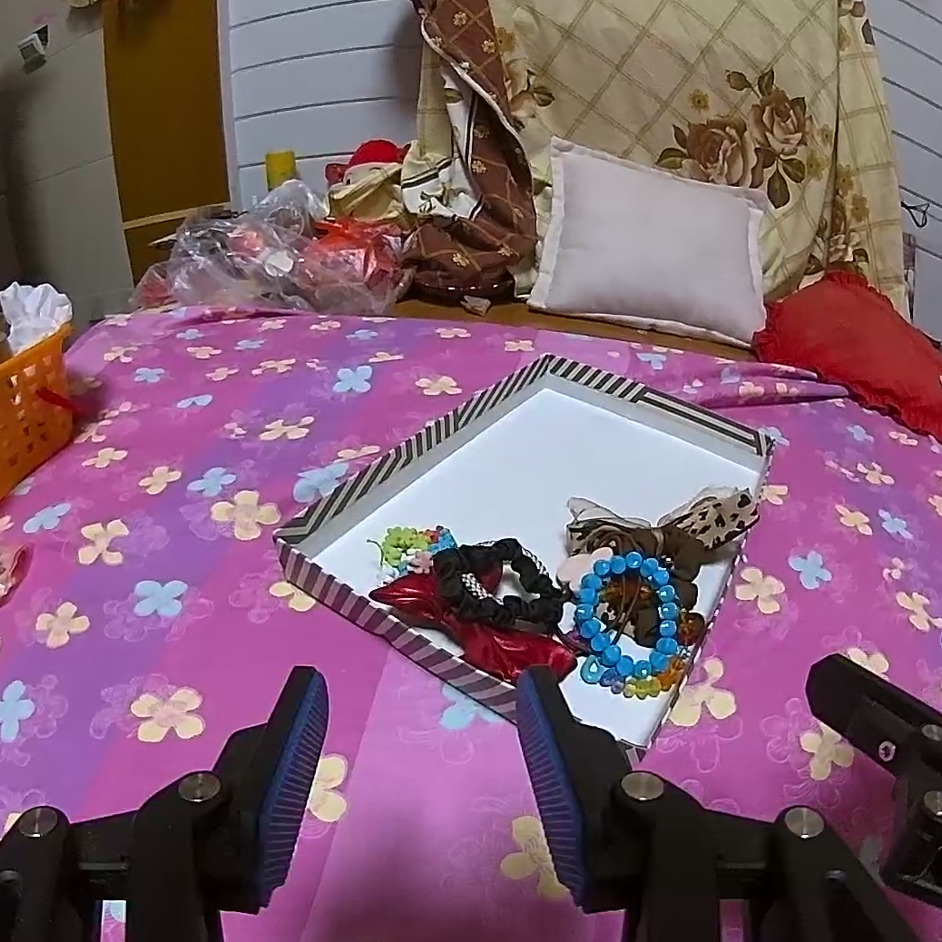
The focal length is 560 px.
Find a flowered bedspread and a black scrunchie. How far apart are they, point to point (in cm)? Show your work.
Flowered bedspread: pixel (153, 631), depth ~ 30.1 cm
Black scrunchie: pixel (542, 610), depth ~ 27.6 cm
Difference in the image plane ~ 22.1 cm
Depth difference = 30.1 - 27.6 = 2.5 cm
Distance = sqrt(difference in the image plane**2 + depth difference**2) = sqrt(22.1**2 + 2.5**2) = 22.2 cm
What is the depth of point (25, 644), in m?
0.29
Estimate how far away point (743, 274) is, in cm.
75.3
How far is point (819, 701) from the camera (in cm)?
12.1
